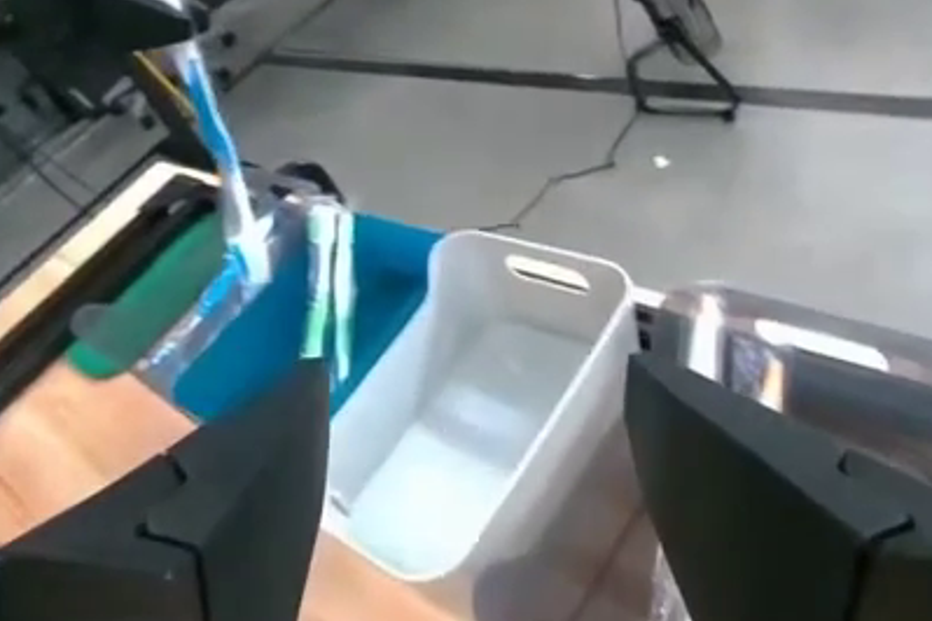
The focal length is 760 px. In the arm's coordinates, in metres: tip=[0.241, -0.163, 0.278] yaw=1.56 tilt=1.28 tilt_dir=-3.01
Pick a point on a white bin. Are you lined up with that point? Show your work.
White bin: at (475, 419)
Where the gripper would land if it went straight down: below the picture
Offset right in the picture: about -0.103 m
Offset up in the picture: about 0.231 m
Picture right, in the arm's axes = (cos(yaw), sin(yaw)) = (cos(1.56), sin(1.56)) = (0.011, 1.000)
Picture up, in the arm's axes = (-sin(yaw), cos(yaw)) = (-1.000, 0.011)
Move = offset right * picture right + offset up * picture up = -0.103 * (0.011, 1.000) + 0.231 * (-1.000, 0.011) = (-0.232, -0.100) m
Target = tip + move = (0.241, -0.163) + (-0.232, -0.100) = (0.009, -0.263) m
Distance to move = sqrt((-0.232)^2 + (-0.100)^2) = 0.253 m
Lined up (within 0.02 m)? 0.253 >= 0.02, so no
